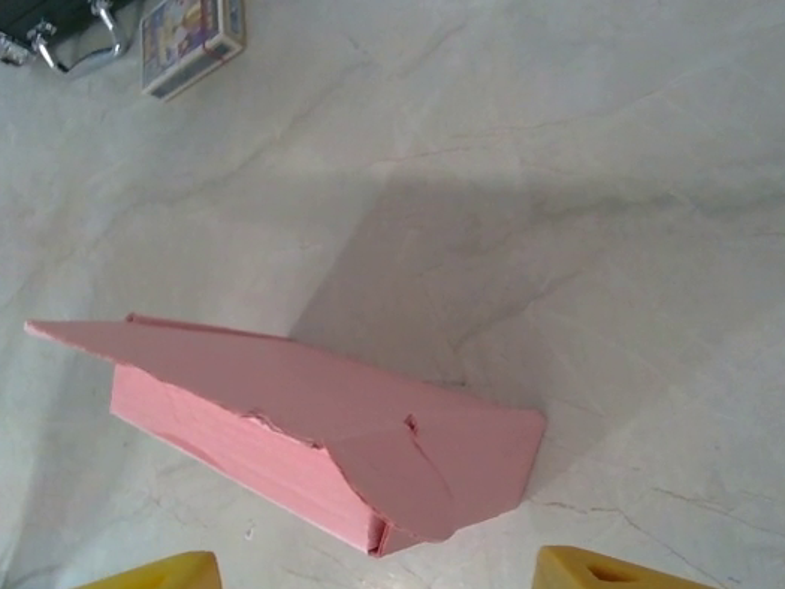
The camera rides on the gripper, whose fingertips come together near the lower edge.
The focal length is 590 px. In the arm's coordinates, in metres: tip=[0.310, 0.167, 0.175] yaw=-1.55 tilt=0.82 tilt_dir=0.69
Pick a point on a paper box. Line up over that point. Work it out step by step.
Paper box: at (388, 459)
Spot straight below the gripper: (609, 503)
Error right in the picture: about -0.029 m
Error up in the picture: about 0.019 m
Picture right, in the arm's axes = (cos(yaw), sin(yaw)) = (cos(-1.55), sin(-1.55)) = (0.021, -1.000)
Picture up, in the arm's axes = (-sin(yaw), cos(yaw)) = (1.000, 0.021)
Move = error right * picture right + error up * picture up = -0.029 * (0.021, -1.000) + 0.019 * (1.000, 0.021) = (0.018, 0.029) m
Target = tip + move = (0.310, 0.167) + (0.018, 0.029) = (0.328, 0.196) m
Length of the move = sqrt(0.018^2 + 0.029^2) = 0.034 m
Lined up to begin with (within 0.02 m)? 0.034 >= 0.02, so no
